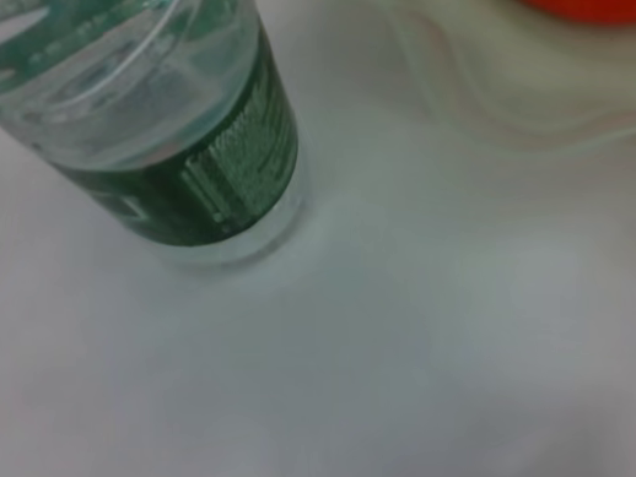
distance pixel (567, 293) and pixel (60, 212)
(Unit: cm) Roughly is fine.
about 16 centimetres

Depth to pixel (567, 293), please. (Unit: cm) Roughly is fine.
about 21 centimetres

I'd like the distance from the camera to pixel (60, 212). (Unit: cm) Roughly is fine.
about 24 centimetres

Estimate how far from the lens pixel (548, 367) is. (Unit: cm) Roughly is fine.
about 21 centimetres

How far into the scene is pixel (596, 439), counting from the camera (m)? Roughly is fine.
about 0.20 metres

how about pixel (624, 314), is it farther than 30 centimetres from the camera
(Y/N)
N

